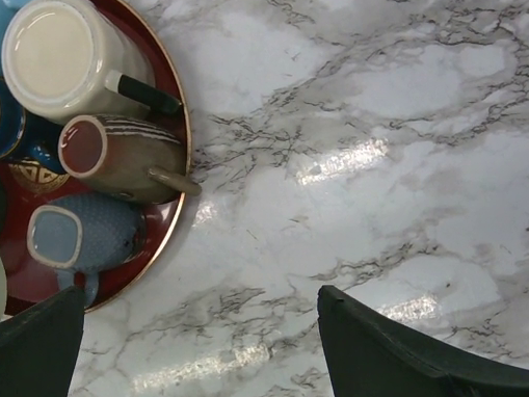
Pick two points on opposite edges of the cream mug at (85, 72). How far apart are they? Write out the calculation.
Actual size ≈ 8.4 cm
Edge pixels: (42, 116), (124, 34)
Size in the image = sqrt((124 - 42)^2 + (116 - 34)^2) = 116 px
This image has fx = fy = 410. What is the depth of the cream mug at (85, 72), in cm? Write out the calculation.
Depth = focal length * actual size / size in the image = 410 * 8.4 / 116 = 29.7 cm
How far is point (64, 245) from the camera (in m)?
0.282
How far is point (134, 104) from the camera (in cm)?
31.0
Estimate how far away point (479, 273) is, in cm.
31.1
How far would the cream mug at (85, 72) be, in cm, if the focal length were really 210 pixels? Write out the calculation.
Depth = focal length * actual size / size in the image = 210 * 8.4 / 116 = 15.2 cm
